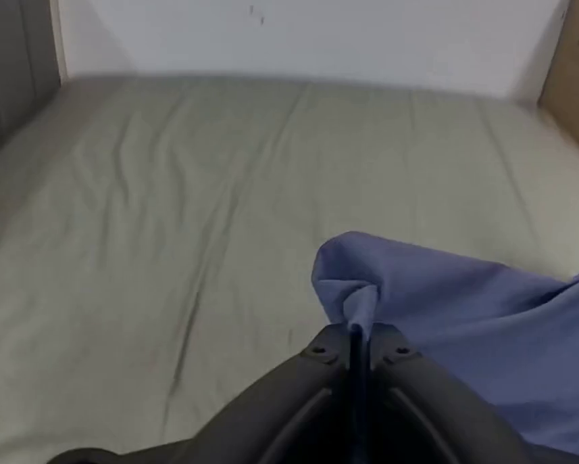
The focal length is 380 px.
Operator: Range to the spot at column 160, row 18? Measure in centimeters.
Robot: 89.9 cm
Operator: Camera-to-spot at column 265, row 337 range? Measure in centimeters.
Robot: 43.8 cm
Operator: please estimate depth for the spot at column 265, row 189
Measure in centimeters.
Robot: 63.3 cm
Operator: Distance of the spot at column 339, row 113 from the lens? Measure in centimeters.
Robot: 85.2 cm
